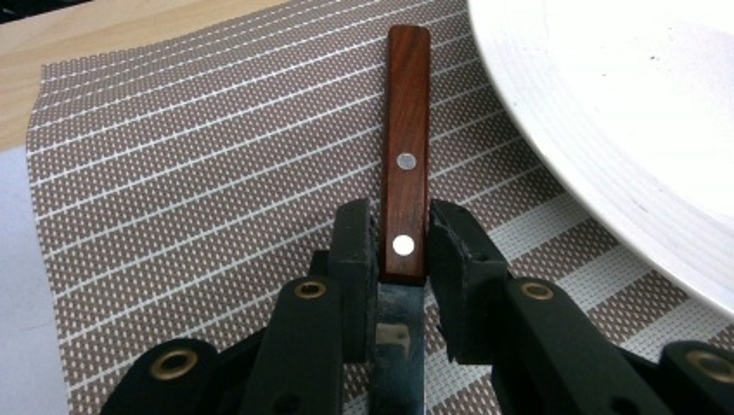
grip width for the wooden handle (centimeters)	1.1
